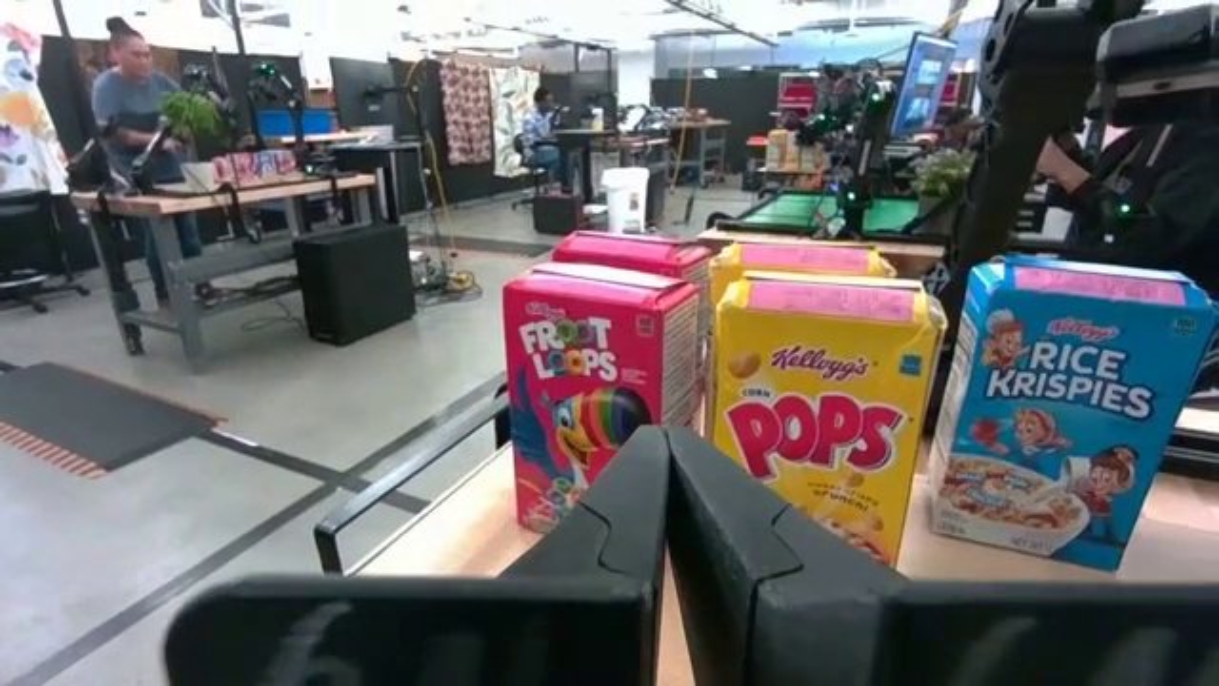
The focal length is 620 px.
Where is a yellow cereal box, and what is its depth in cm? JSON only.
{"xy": [827, 340], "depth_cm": 21.7}
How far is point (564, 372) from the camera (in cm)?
25.7
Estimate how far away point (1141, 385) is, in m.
0.24
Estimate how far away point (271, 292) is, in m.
3.79
